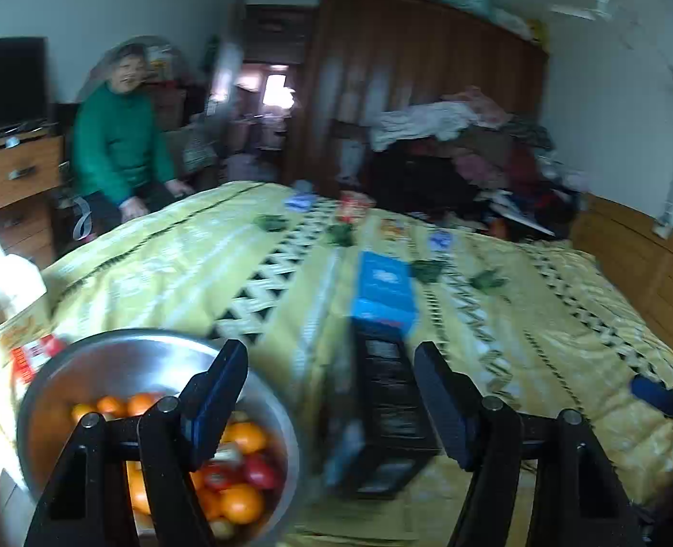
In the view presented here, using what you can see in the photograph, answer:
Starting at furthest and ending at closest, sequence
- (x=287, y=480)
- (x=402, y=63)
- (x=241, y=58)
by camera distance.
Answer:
1. (x=241, y=58)
2. (x=402, y=63)
3. (x=287, y=480)

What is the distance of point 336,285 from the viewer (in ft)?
2.219

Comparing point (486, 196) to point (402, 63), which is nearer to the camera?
point (486, 196)

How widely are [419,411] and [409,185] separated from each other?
155.9 centimetres

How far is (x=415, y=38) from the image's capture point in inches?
64.73

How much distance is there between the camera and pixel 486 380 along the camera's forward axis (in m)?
0.499

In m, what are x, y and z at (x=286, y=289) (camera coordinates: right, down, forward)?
(-0.105, 0.033, 0.609)

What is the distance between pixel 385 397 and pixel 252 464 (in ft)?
0.458

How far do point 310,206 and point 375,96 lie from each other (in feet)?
4.301

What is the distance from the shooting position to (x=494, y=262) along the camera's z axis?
3.807 feet

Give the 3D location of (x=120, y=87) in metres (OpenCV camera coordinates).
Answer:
(-0.887, -0.758, 0.778)

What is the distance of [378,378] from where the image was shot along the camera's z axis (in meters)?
0.262

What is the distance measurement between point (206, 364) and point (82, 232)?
45.59 inches

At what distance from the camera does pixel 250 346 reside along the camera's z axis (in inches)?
17.22

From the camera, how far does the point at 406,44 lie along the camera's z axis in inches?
65.98

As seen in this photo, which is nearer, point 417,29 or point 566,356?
point 566,356

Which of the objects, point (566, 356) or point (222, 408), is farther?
point (566, 356)

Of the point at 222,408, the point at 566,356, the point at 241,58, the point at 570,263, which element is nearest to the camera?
the point at 222,408

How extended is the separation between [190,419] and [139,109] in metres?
1.399

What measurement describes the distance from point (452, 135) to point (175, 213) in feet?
5.034

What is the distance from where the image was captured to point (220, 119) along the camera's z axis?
218.4 centimetres

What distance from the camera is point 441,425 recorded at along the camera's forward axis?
77 mm

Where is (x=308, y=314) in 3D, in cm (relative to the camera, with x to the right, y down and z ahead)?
(-5.3, 7.7, 54.7)
